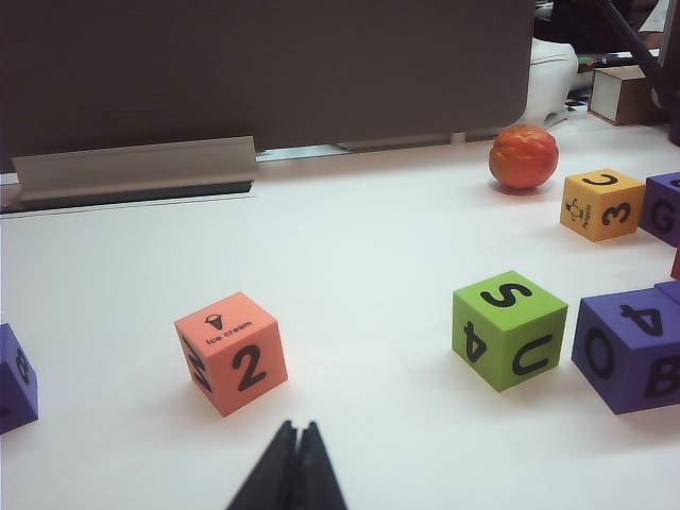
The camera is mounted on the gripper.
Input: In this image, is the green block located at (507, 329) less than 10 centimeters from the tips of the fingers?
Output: nope
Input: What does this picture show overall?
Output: Colourful blocks marked with letters and numbers are spread over a white tabletop along with a round orange-red object, with a dark panel behind them and a dark gripper tip at the bottom.
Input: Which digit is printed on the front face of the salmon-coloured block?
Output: The number 2
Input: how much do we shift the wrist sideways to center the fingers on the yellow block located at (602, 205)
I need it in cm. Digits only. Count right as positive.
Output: 23.9
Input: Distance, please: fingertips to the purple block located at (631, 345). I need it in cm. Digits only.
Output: 23.6
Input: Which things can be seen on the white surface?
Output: There are salmon, green, yellow and purple blocks, a bit of something red at the right edge, and a round orange-red object.
